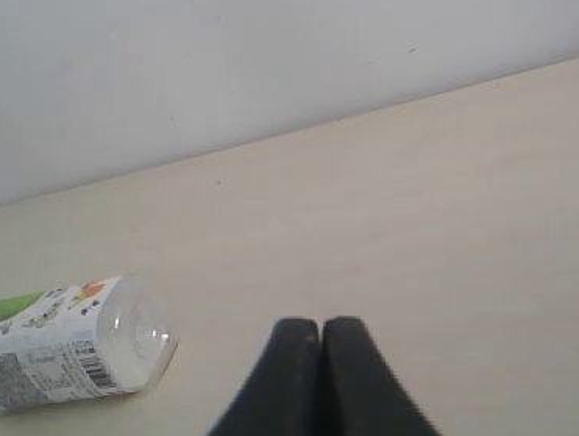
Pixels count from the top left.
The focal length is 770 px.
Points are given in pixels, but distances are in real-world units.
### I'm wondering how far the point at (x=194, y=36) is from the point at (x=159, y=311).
271 mm

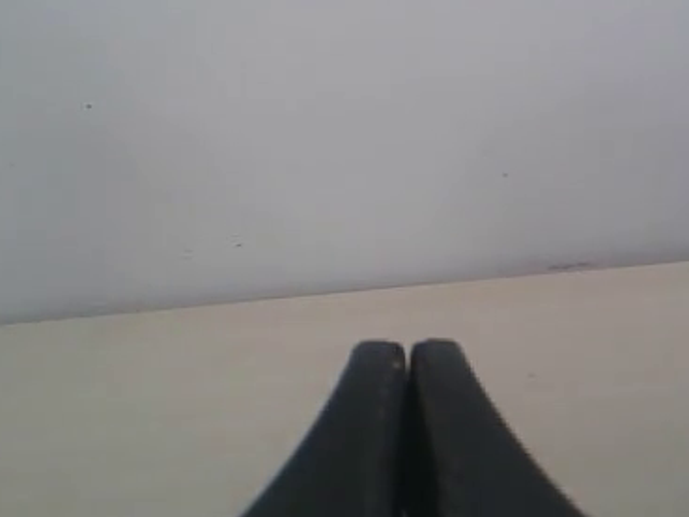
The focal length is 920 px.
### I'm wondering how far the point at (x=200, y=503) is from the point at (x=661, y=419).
261 mm

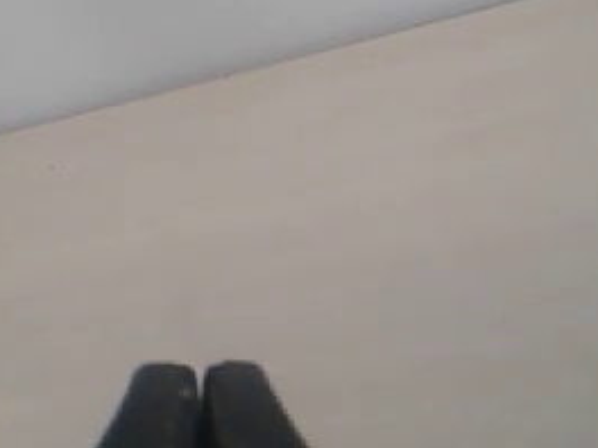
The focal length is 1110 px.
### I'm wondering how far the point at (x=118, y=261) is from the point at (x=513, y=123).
211 mm

